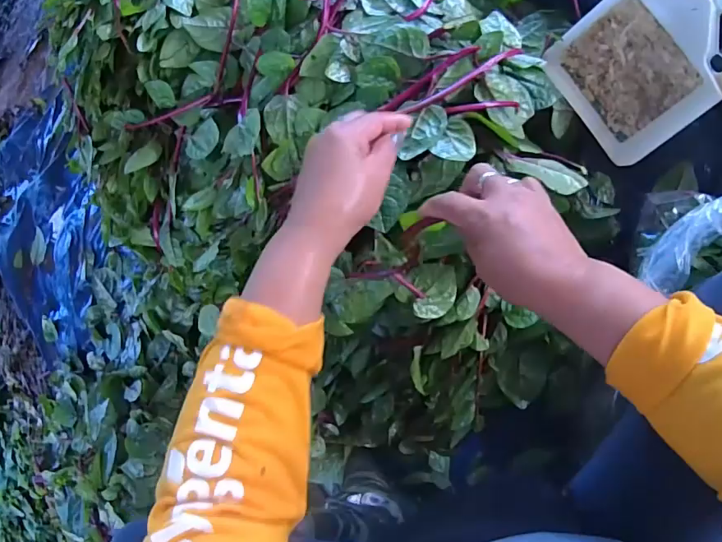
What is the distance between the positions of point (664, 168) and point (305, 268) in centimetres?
57.3

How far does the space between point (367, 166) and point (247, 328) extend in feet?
0.508

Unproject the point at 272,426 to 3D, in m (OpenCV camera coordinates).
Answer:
(-0.061, 0.104, 0.327)

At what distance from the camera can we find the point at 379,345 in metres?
0.665

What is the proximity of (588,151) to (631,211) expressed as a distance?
0.355 ft

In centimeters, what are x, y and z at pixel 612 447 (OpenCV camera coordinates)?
(24.2, 16.8, 42.0)

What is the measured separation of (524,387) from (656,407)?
401 millimetres

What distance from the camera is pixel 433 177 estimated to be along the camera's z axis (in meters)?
0.522

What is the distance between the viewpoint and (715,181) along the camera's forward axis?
0.587 meters

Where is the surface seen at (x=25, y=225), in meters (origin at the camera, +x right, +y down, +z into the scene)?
(-0.994, -0.143, 1.246)

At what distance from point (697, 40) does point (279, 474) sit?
66.2 centimetres

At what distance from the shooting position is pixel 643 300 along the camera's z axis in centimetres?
30.4

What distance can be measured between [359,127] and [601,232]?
441 millimetres

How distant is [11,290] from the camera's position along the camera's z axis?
1257 millimetres

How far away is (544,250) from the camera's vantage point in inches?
13.29

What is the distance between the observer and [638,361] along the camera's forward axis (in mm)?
292

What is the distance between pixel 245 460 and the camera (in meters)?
0.309

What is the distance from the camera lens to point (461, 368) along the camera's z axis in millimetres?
666
